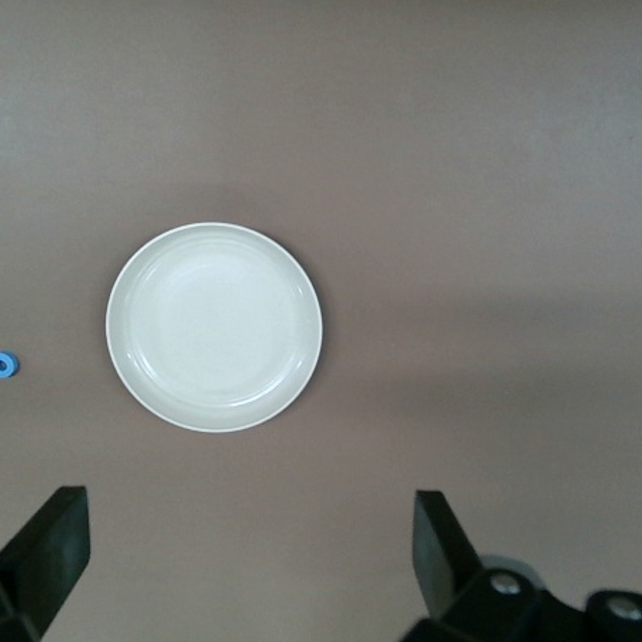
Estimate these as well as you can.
Operator: Follow the gripper's pointing line: does it get within 3.1 cm of the beige plate at pixel <213, 325>? Write 1 for yes and 0 for no.
Robot: 0
Operator: After going 20 cm forward, am I still short of the beige plate at pixel <213, 325>? Write 1 for yes and 0 for no.
Robot: 1
